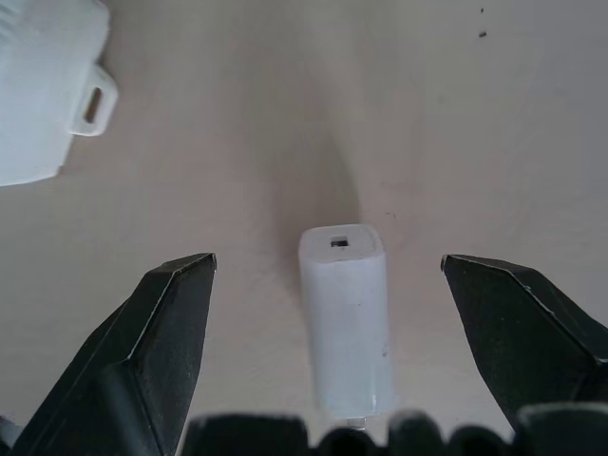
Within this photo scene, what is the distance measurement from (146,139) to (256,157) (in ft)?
0.125

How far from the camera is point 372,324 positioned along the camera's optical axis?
105 millimetres

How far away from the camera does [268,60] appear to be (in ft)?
0.395

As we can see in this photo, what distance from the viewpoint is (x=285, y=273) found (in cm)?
13.8

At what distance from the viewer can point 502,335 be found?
3.11 inches

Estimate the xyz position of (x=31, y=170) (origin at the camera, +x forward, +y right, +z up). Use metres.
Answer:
(0.121, -0.087, 0.018)

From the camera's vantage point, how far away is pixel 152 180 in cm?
13.3

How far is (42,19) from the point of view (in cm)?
10.0

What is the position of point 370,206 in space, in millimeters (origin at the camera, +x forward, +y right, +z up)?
(130, 25, 7)

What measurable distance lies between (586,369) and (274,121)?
0.103 m

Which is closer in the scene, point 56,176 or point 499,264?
point 499,264

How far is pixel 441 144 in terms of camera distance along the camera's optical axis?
12.4 centimetres

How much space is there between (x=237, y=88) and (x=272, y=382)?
0.107 meters

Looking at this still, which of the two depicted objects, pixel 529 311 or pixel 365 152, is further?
pixel 365 152

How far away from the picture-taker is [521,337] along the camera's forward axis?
2.88 inches

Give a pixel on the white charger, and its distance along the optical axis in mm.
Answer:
(346,319), 105 mm

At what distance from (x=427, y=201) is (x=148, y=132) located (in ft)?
0.323
